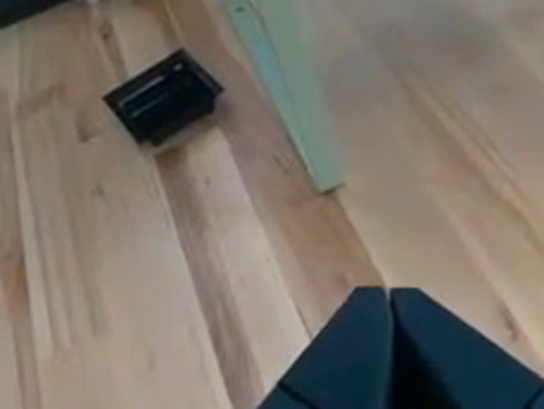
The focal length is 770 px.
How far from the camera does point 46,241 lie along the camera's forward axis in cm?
45.6

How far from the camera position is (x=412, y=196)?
39.9cm

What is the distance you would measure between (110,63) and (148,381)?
26.6 cm

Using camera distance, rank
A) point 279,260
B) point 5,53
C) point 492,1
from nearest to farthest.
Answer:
point 279,260
point 492,1
point 5,53

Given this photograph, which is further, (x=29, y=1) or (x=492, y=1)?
(x=29, y=1)

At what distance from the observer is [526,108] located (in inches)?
16.31

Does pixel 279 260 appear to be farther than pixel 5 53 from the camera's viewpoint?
No

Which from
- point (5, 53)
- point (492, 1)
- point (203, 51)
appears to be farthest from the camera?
point (5, 53)

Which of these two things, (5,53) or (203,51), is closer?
(203,51)

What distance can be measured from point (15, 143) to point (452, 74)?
290 mm

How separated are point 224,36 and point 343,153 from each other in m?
0.154

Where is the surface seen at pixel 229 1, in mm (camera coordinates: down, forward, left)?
(-147, 556, 30)

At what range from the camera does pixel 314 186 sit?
1.387 ft

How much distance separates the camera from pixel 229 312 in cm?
38.6

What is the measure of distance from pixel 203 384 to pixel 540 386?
30.4cm

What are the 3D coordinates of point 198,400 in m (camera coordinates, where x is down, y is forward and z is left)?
(0.090, 0.359, 0.033)

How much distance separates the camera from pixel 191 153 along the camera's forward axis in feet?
1.539

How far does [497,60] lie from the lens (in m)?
0.445

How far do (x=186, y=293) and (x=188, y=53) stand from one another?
0.181 metres

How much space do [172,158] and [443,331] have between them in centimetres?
39.3

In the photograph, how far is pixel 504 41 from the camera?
454 mm

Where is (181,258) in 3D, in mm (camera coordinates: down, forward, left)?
(28, 418, 47)

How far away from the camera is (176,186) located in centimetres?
45.4
